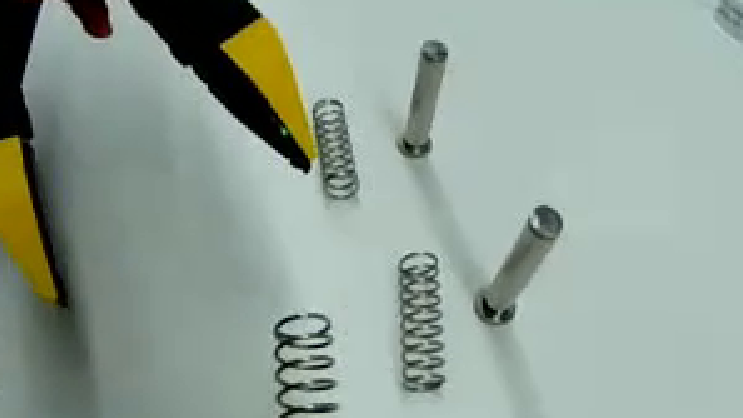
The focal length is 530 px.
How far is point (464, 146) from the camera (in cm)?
25.1
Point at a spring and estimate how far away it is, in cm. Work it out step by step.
Position in the image: (303, 364)
Endpoints: (277, 415), (337, 411)
Apparent span = √((337 - 277)² + (415 - 411)²) = 60 px
Actual span ≈ 2.1 cm
Distance = focal length × actual span / apparent span = 530 × 2.1 / 60 = 18.6 cm
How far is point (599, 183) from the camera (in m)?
0.24
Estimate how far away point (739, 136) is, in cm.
27.2
